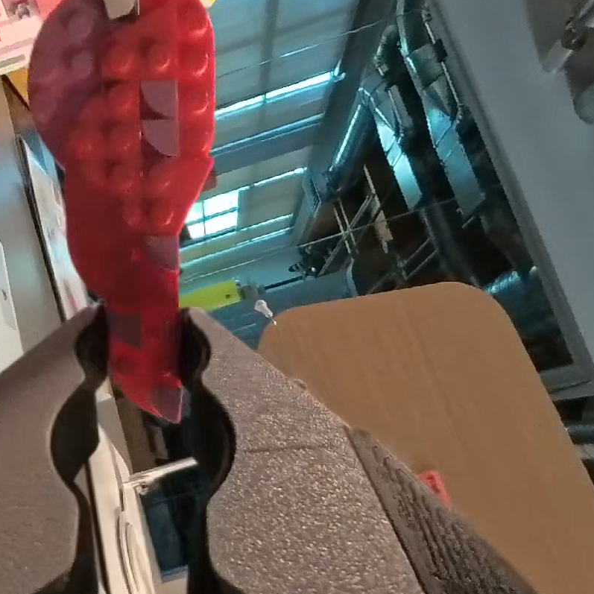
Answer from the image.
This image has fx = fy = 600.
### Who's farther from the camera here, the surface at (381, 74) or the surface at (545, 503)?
the surface at (381, 74)

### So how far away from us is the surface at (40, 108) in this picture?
Approximately 0.123 m.

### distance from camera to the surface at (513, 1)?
3.443 m from the camera.

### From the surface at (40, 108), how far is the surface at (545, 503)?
I'd say 0.501 m.

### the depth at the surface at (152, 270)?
I'd say 0.125 m.

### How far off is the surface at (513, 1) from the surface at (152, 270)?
About 3.714 m.

